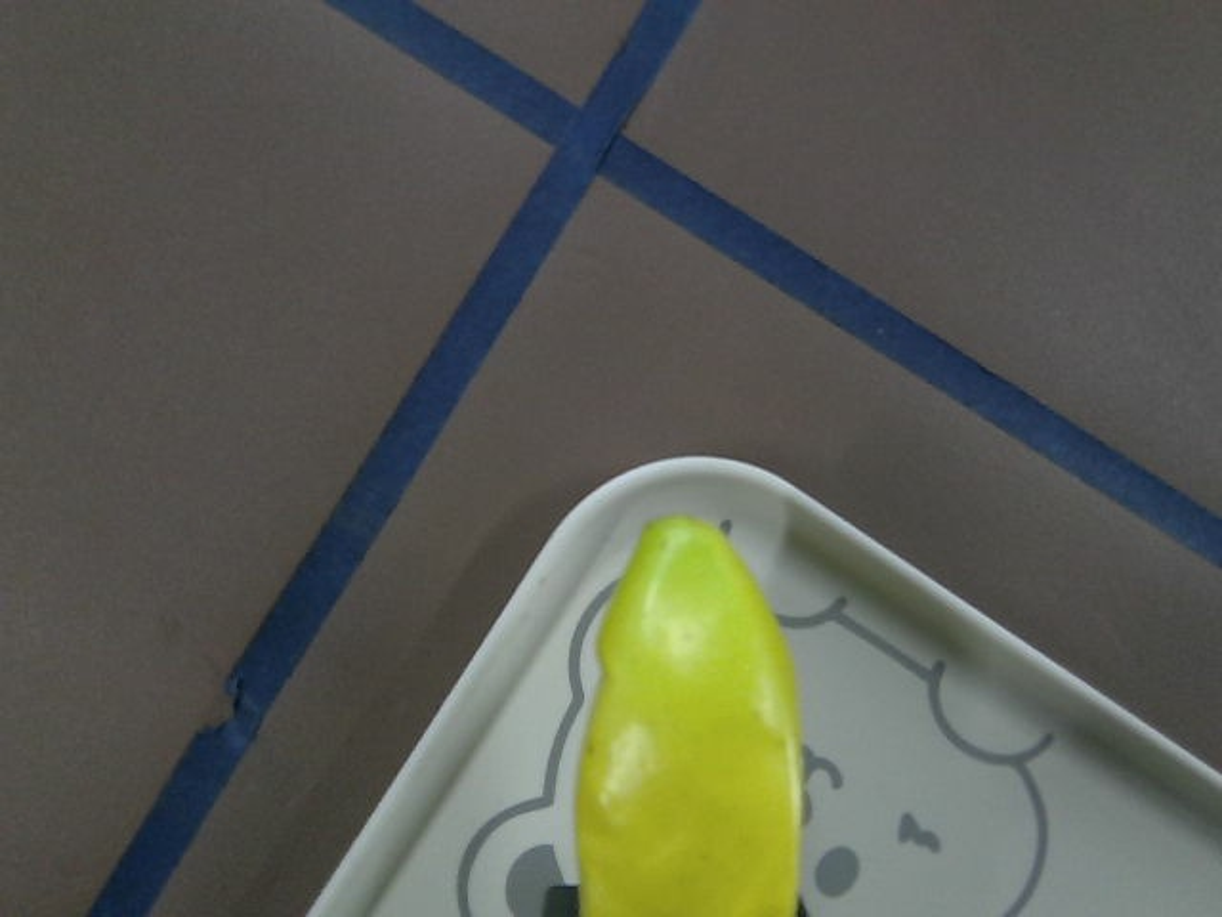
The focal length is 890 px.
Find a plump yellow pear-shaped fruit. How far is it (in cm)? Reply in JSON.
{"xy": [690, 782], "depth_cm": 13.1}
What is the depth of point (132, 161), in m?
0.176
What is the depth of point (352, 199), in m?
0.181
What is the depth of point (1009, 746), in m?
0.190
